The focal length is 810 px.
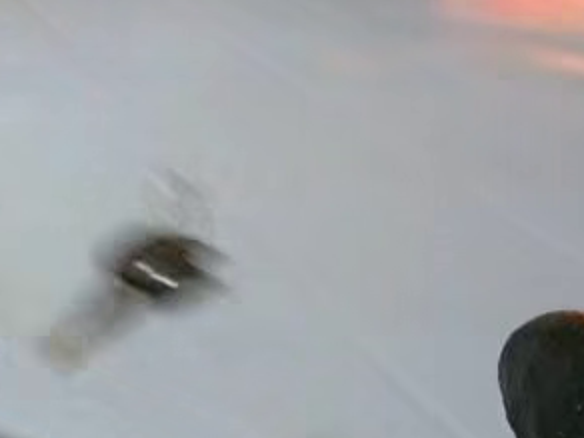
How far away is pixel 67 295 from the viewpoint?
0.945 feet

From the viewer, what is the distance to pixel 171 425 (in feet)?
0.776

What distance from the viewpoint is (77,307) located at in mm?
282

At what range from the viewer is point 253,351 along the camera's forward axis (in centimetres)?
27.0

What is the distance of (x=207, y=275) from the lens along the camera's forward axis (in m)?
0.306

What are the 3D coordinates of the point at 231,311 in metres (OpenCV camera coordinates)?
(-0.022, 0.033, 0.289)

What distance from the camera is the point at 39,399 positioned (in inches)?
9.45

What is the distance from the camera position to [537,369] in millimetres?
98

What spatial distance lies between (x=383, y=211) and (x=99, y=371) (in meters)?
0.158

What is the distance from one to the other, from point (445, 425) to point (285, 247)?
109mm

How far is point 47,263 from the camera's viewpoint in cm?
30.6

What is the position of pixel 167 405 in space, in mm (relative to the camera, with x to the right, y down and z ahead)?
(-39, 57, 244)

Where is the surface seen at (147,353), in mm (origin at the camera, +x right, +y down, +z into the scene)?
(-48, 45, 264)

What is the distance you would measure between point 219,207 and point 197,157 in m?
0.054

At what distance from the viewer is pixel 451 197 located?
384 mm
